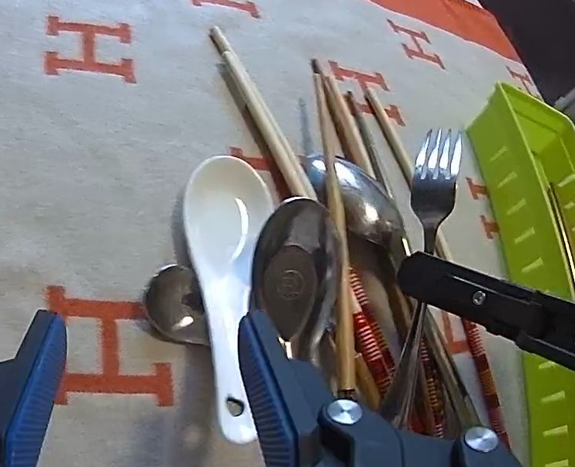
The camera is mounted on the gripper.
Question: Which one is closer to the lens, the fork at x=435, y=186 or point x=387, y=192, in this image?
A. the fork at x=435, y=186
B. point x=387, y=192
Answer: A

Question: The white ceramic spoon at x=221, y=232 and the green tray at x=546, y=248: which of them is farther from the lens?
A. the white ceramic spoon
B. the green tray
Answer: B

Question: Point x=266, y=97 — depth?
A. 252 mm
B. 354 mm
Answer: A

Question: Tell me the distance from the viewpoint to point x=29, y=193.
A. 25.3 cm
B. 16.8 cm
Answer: B

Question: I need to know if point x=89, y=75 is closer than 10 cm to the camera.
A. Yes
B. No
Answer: B

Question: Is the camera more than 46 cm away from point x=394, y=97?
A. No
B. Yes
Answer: A

